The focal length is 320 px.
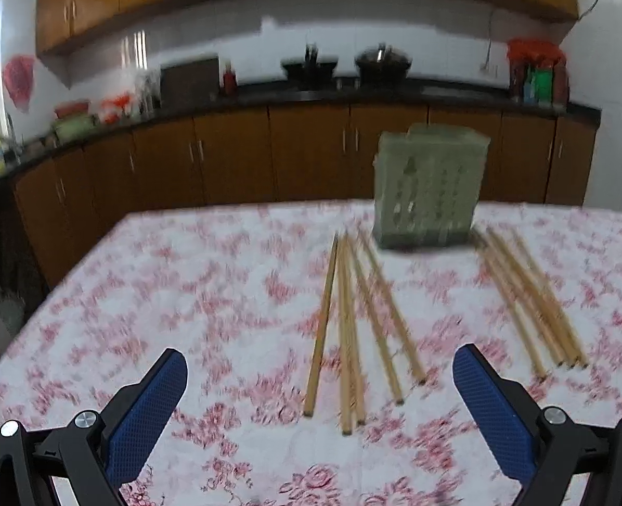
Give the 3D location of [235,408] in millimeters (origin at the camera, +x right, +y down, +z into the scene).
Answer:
(-55, 112, 209)

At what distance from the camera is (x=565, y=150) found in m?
1.326

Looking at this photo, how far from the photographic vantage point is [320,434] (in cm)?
18.9

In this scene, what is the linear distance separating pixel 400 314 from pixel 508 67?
7.326 ft

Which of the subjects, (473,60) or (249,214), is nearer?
(249,214)

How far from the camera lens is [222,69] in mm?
1745

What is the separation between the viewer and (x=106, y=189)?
1.565 meters

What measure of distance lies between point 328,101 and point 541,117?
1.141 meters

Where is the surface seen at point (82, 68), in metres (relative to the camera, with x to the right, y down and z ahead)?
(-1.745, -1.403, 1.672)

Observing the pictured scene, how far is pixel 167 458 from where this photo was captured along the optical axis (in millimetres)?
169

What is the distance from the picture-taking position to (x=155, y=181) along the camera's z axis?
5.063 feet

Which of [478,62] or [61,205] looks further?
[478,62]

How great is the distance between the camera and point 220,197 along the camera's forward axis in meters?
1.586

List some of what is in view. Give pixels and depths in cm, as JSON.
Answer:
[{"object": "table run brown kitchen cabinets", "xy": [238, 159], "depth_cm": 148.6}, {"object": "pink-flowered cloth", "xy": [217, 294], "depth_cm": 32.9}, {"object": "green perforated holder", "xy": [428, 187], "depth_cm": 34.4}]

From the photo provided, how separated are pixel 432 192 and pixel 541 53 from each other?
2.010 metres

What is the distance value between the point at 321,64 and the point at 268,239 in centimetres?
133.0

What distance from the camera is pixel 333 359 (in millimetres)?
248

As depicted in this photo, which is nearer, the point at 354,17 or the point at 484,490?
the point at 484,490
